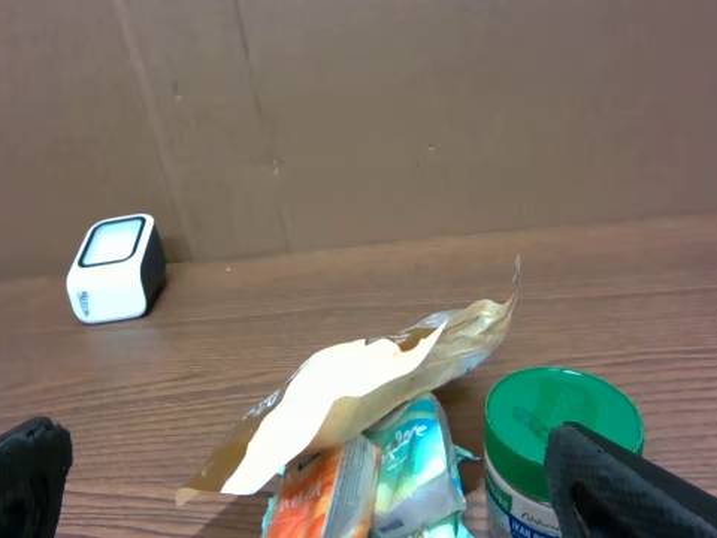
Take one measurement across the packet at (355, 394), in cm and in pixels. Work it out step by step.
True span ~ 4.0 cm
Edge pixels: (329, 348), (372, 423)
Span in pixels = sqrt((372 - 329)**2 + (423 - 348)**2) = 86 px
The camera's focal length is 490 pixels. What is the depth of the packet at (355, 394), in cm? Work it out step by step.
Distance from the camera = focal length * true span / span in pixels = 490 * 4.0 / 86 = 22.8 cm
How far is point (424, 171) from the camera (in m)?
0.582
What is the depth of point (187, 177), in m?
0.643
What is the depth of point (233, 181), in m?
0.633
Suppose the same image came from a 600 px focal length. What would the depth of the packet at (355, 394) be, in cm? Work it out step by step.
Distance from the camera = focal length * true span / span in pixels = 600 * 4.0 / 86 = 27.9 cm
